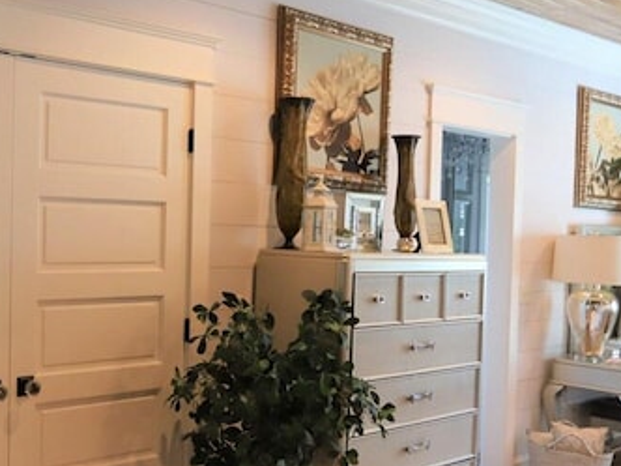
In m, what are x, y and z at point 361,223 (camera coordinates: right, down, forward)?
(0.22, -0.04, 3.62)

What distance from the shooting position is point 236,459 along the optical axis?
2733 mm

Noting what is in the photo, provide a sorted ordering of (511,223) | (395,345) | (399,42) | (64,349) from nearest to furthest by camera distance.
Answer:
(64,349) < (395,345) < (399,42) < (511,223)

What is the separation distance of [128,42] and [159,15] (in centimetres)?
19

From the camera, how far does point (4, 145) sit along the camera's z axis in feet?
8.22

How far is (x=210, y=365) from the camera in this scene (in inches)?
110

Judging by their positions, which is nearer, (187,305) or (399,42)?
(187,305)

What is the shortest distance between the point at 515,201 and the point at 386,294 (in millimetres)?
1807

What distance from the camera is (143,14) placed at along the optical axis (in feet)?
9.46

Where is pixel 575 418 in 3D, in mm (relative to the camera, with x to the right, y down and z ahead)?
(1619, 1152, 5125)

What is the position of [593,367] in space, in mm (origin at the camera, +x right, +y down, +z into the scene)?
(1610, 780, 4786)

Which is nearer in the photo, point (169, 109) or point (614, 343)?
point (169, 109)

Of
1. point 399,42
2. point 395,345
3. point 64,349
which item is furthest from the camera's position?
point 399,42

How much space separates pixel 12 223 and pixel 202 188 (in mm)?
803

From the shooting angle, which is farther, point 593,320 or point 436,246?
point 593,320

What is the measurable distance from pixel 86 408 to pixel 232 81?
4.67 ft

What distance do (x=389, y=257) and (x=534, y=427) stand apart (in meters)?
2.31

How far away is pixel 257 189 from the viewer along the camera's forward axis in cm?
331

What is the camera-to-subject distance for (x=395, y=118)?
3.92m

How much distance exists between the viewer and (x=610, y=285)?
16.2ft

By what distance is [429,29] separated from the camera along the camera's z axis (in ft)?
13.4

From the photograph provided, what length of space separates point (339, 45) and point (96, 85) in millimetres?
1263

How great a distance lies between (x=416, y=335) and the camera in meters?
3.27
